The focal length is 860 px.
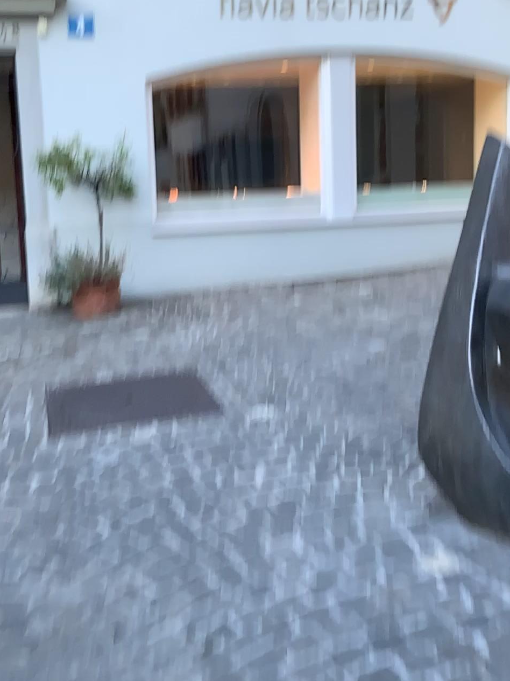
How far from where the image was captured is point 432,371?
2.72 meters

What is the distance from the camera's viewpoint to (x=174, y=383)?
4247 mm

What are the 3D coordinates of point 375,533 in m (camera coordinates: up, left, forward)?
(-0.59, -0.37, 2.73)

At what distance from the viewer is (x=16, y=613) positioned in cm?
246

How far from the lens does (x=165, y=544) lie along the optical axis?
9.15 feet

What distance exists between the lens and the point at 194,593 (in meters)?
2.50

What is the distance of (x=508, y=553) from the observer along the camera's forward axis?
2511mm

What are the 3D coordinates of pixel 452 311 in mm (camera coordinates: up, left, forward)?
(92, -604, 2667)

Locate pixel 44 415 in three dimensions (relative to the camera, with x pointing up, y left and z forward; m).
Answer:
(-0.34, 0.95, 3.91)

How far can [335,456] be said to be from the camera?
11.1ft

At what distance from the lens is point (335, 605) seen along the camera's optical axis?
93.6 inches

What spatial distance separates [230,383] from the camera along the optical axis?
4365mm
